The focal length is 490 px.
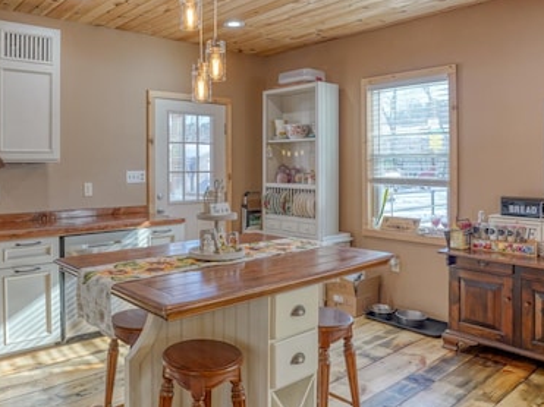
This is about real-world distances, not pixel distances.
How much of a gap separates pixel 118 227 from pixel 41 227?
1.79 ft

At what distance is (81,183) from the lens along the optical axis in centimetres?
391

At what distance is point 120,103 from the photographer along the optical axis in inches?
162

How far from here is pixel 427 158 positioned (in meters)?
4.25

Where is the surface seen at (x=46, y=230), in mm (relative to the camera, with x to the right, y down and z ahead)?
(-1562, 192, 3214)

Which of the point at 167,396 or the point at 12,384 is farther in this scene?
the point at 12,384

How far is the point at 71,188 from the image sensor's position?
3851mm

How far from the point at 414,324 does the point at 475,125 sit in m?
1.62

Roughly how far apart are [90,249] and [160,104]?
1.61m

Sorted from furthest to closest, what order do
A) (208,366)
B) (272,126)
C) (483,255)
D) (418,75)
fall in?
(272,126) > (418,75) > (483,255) > (208,366)

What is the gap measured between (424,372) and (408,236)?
1285 millimetres

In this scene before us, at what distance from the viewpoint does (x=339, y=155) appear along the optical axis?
4746 mm

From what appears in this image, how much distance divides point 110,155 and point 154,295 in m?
2.75

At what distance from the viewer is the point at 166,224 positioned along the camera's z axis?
3.87 meters

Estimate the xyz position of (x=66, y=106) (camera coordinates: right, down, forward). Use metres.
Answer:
(-1.69, -0.80, 3.78)

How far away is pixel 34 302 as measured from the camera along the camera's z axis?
3.22 m

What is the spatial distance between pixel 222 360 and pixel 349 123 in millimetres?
3244

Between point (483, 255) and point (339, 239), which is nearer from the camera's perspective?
point (483, 255)

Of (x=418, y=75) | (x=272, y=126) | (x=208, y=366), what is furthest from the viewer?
(x=272, y=126)

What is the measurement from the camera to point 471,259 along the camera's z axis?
11.6 feet

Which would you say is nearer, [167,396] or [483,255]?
[167,396]

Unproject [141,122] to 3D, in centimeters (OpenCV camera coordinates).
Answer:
(-119, -74, 427)

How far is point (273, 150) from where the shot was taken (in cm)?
506
